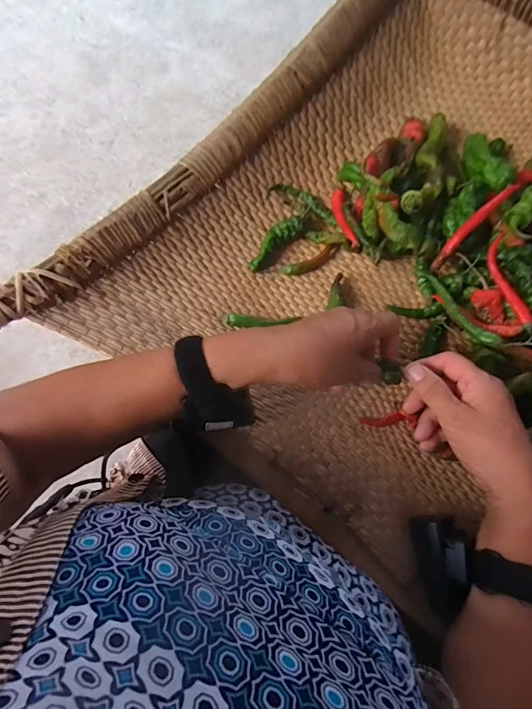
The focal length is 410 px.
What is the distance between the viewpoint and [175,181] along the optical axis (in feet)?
1.432

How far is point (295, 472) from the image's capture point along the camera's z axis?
0.372 meters

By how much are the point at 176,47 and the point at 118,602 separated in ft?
5.347

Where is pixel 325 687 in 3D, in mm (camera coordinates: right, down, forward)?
(29, 162, 199)

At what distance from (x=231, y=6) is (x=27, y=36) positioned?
0.713 metres

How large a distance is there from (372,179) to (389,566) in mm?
377

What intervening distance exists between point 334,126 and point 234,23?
1286 millimetres

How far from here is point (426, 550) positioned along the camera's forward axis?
32.8 centimetres

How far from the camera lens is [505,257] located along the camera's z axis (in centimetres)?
41.8

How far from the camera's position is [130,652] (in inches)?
7.12

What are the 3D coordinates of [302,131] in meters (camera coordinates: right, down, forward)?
(0.044, -0.266, 0.491)

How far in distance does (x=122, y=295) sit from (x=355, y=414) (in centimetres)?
26.8

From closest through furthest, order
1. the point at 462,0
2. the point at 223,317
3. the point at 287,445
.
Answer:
the point at 287,445 < the point at 223,317 < the point at 462,0

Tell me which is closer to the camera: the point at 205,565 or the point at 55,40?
the point at 205,565

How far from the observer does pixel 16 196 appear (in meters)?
1.109

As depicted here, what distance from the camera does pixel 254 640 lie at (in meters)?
0.204

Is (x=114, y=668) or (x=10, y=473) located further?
(x=10, y=473)

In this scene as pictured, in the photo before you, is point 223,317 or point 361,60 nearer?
point 223,317

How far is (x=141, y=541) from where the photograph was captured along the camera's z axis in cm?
22.8

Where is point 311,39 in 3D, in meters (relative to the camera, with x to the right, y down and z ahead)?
(0.050, -0.348, 0.454)

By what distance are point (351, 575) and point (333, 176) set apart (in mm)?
445

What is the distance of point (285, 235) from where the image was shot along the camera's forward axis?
471 mm

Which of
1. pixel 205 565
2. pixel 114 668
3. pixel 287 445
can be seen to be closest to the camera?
pixel 114 668
